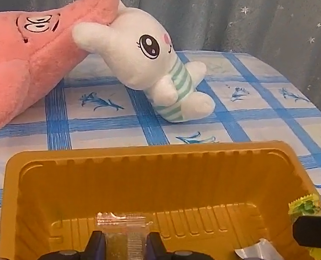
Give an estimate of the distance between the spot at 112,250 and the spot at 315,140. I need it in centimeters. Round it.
about 41 cm

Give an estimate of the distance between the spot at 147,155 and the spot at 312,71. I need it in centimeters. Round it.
about 75 cm

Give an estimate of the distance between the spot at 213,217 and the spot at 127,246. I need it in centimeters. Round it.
about 19 cm

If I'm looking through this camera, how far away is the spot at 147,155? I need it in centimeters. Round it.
about 27 cm

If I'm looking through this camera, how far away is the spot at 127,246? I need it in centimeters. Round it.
about 14 cm

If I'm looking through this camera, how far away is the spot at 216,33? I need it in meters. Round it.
about 0.71 m

